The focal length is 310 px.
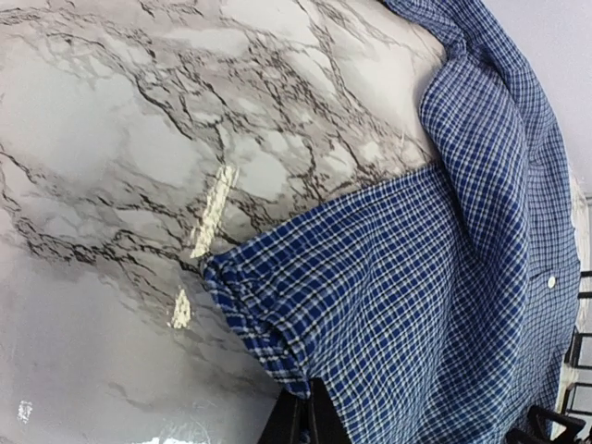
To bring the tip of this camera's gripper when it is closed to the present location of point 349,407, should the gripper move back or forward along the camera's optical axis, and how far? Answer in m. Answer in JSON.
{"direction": "forward", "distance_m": 0.023}

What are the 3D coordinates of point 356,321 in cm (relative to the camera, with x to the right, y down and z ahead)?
(2.3, 4.0, 12.9)

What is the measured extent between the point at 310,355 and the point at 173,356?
0.172 ft

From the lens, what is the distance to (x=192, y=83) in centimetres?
12.1

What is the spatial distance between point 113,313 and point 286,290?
0.07 metres

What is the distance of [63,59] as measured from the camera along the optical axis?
9.1 cm

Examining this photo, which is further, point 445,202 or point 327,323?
point 445,202

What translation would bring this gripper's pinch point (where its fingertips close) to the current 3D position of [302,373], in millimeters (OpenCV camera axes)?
(-1, -4, 5)

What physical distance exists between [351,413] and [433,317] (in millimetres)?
73

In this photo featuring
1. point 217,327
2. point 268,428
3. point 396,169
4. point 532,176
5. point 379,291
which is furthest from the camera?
point 532,176

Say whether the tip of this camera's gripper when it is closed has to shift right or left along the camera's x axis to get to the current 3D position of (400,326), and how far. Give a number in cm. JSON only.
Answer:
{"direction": "right", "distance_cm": 4.7}

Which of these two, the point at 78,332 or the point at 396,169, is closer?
the point at 78,332

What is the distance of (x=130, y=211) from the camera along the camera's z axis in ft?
0.34

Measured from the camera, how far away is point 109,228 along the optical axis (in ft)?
0.33

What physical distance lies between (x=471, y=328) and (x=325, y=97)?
15.8 cm

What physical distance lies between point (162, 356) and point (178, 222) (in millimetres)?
52

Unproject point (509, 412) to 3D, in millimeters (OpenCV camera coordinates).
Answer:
(206, 183, 226)

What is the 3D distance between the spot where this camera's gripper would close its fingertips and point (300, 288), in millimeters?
38

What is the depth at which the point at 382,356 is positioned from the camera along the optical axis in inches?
5.26

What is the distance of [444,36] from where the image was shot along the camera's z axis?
0.734ft

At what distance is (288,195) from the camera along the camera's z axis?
139mm

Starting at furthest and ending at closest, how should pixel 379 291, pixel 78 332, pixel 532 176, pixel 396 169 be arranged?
pixel 532 176 → pixel 396 169 → pixel 379 291 → pixel 78 332

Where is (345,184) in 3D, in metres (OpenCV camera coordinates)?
(0.022, -0.022, 0.156)

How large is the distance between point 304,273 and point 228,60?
0.10 meters

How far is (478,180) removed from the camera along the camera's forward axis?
0.17 meters

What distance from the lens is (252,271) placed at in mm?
116

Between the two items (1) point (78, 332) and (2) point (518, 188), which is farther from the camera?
(2) point (518, 188)
